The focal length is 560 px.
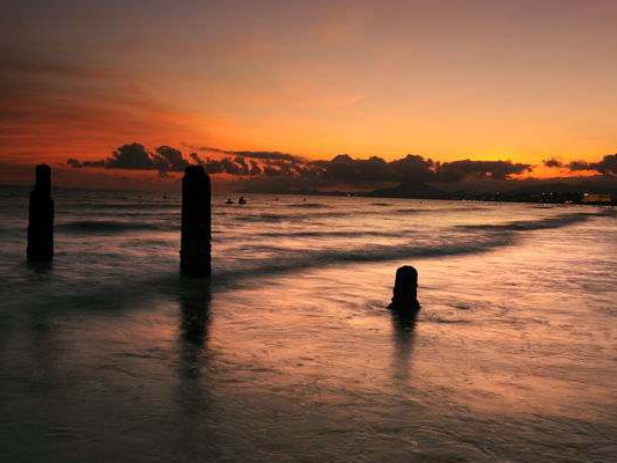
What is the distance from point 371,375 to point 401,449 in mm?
2363

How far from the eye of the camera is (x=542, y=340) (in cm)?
994

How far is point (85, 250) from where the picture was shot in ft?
85.3

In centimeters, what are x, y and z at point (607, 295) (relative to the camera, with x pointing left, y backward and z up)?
(-792, -1516, -171)

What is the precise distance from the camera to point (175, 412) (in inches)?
240

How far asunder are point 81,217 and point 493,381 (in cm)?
6113

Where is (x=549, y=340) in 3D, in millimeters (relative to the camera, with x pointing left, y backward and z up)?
(-4215, -9965, -1921)

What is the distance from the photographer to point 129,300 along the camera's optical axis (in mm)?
13634

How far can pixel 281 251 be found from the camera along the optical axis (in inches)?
1117

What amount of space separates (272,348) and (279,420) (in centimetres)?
310

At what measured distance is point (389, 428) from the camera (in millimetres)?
5785

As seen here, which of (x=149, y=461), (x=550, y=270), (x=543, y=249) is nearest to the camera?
(x=149, y=461)

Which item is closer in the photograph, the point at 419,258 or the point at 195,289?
the point at 195,289

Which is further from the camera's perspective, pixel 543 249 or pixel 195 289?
pixel 543 249

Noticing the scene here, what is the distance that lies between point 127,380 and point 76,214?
65.3m

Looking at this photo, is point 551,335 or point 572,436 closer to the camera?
point 572,436

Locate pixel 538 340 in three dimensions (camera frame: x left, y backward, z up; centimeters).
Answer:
(-402, -993, -192)

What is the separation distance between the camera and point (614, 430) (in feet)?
19.6

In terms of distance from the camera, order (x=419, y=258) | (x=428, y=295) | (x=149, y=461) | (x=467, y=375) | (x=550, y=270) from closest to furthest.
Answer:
(x=149, y=461), (x=467, y=375), (x=428, y=295), (x=550, y=270), (x=419, y=258)

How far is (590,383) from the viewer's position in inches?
297

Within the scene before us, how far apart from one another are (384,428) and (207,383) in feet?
8.09

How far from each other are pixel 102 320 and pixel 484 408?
7812 millimetres

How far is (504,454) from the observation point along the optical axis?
5250 millimetres
